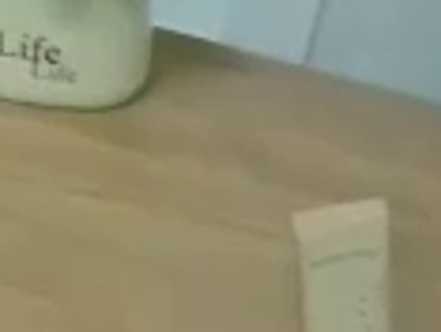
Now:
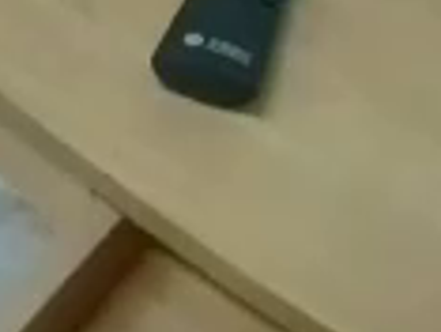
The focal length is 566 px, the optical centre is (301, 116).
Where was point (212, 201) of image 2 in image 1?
out of view
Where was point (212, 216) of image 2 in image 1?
out of view
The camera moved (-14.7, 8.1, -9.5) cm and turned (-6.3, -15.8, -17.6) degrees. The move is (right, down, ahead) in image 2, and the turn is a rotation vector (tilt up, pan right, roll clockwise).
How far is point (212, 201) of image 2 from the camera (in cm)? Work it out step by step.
Same point in image 1: out of view, so can't triangulate
Depth: about 19.1 cm
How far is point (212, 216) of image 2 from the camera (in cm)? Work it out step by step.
Same point in image 1: out of view, so can't triangulate
Depth: about 18.6 cm
